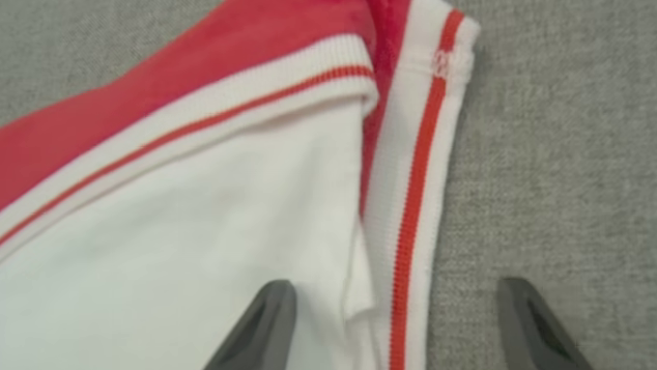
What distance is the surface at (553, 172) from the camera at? 9.8 centimetres.
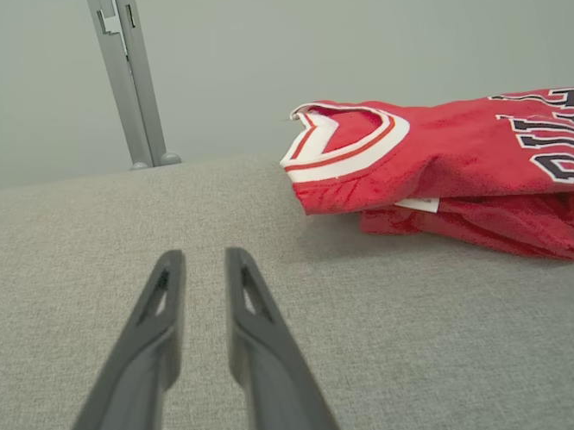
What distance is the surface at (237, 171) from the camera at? 42.0 centimetres.
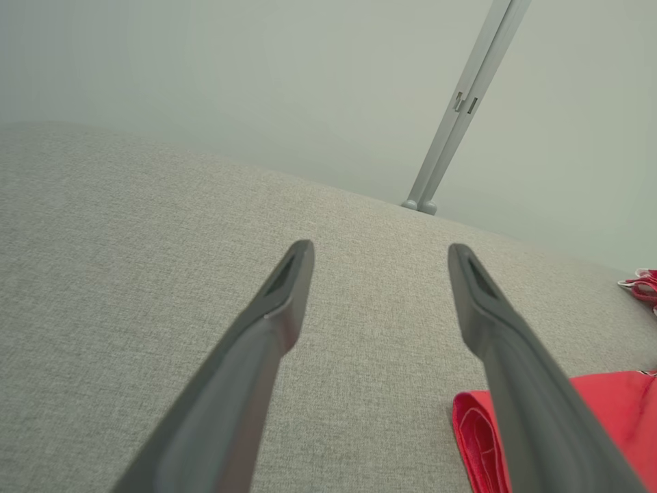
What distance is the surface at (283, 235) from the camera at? 31.6 centimetres.
